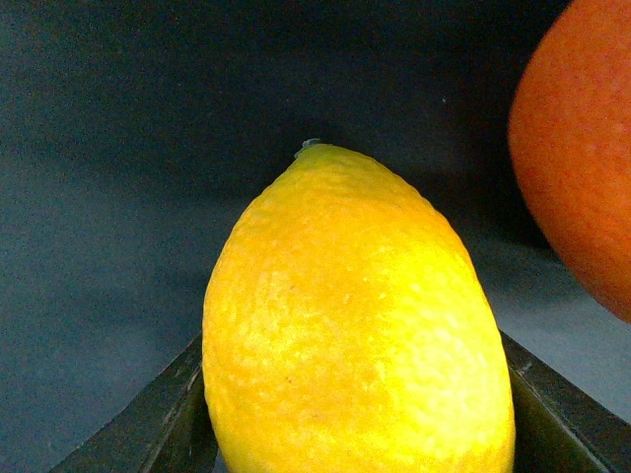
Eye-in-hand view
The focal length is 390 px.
Find the real distance, not the image one, between the lemon at column 355, row 315 and the black shelf at column 119, row 148.
Answer:
roughly 3.5 inches
Does the lemon at column 355, row 315 appear closer to the camera than the black shelf at column 119, row 148 in this picture?
Answer:
yes
Please identify which of the orange at column 582, row 148 and the spot at pixel column 37, row 379 is nearest the camera.
Answer:
the orange at column 582, row 148
Give the depth of the spot at pixel column 352, row 134 relative to the camera.
Answer:
roughly 4.4 inches
